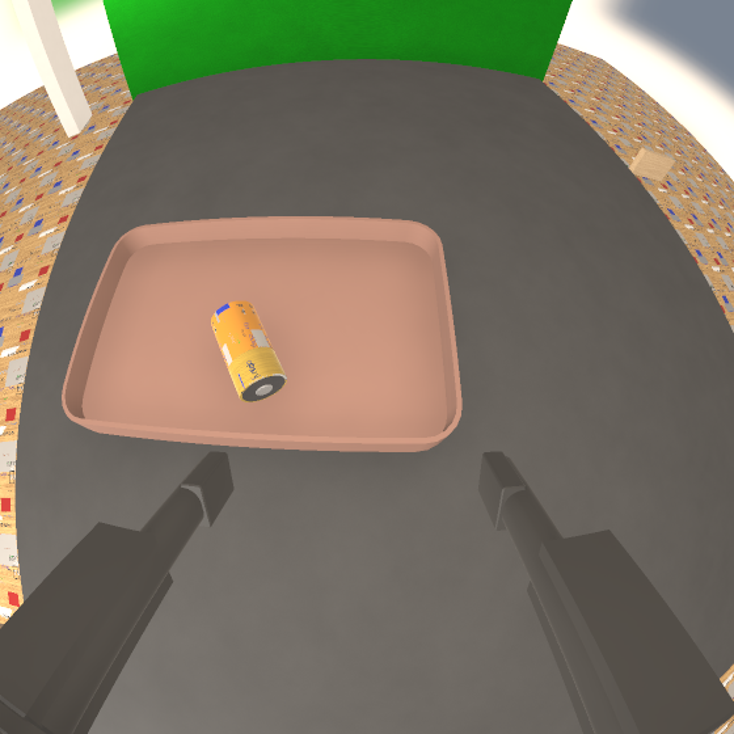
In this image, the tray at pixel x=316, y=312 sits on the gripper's left.
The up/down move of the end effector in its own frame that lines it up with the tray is 0.049 meters up.
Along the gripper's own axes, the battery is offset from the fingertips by 0.069 meters left, 0.032 meters up and 0.086 meters forward.
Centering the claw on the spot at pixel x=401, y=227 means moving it 0.030 meters right and 0.117 meters up.
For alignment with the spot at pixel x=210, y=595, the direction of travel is left.
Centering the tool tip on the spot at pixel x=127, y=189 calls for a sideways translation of 0.276 meters left.
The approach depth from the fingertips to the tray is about 0.145 meters.
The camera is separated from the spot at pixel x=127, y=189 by 0.330 meters.
